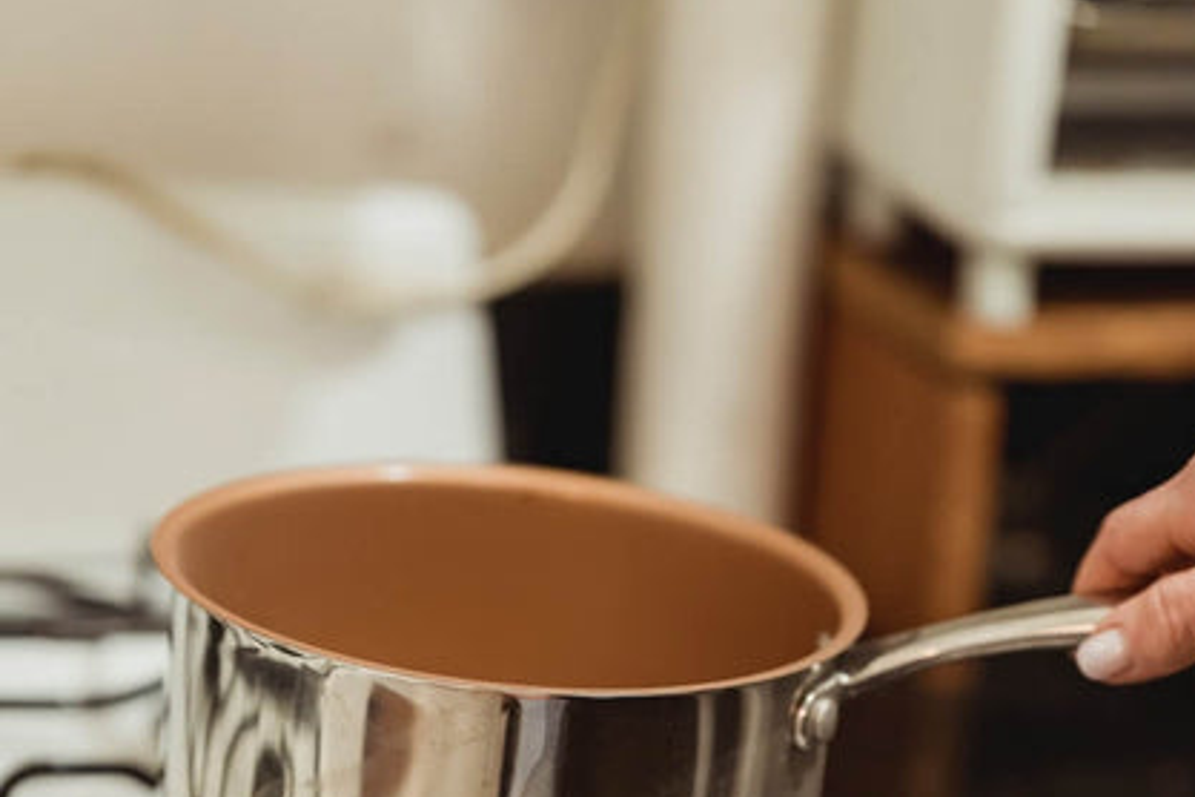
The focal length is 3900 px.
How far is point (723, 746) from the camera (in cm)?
97.0
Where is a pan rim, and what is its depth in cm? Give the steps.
Pixel: (511, 480)
Edges: (156, 526), (861, 589)
Apparent size = √((861 − 156)² + (589 − 526)²) = 708 px
Actual size ≈ 19.1 cm
Distance from the camera = focal length × actual size / apparent size = 3900 × 19.1 / 708 = 105.2 cm
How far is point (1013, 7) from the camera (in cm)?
137.8
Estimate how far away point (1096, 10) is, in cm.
139.9
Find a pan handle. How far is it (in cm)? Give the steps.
Pixel: (941, 652)
Edges: (795, 703), (1098, 600)
Apparent size = √((1098 − 795)² + (703 − 600)²) = 320 px
Actual size ≈ 8.2 cm
Distance from the camera = focal length × actual size / apparent size = 3900 × 8.2 / 320 = 99.9 cm
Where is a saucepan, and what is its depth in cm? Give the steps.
Pixel: (514, 732)
Edges: (170, 732), (1090, 629)
Apparent size = √((1090 − 170)² + (732 − 629)²) = 926 px
Actual size ≈ 23.3 cm
Distance from the camera = focal length × actual size / apparent size = 3900 × 23.3 / 926 = 98.1 cm
